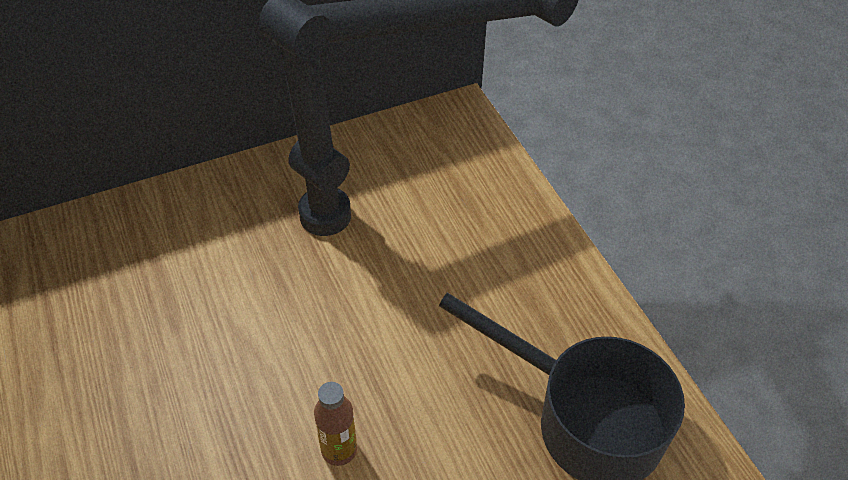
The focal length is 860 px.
Judging by depth only, is the bottle at <335, 425> nearer to the viewer than the spot at <766, 195>? Reply YES or NO.
Answer: YES
Judging by depth only, is the spot at <634, 407> nearer to the viewer than the spot at <758, 91>? Reply YES or NO.
Answer: YES
If I'm looking through this camera, how far away is the pot at <597, 401>? A rough figure will do.
Answer: 117 centimeters
What's the distance from my viewpoint to the spot at <147, 442>? A rough figure will do.
Answer: 113 centimeters
Measure the spot at <758, 91> to the pot at <597, 401>, straight line. A rough figure will do.
Answer: 183 centimeters
Could you work out the distance between the bottle at <335, 425> and the spot at <645, 388>? A rough figure will do.
Answer: 43 centimeters
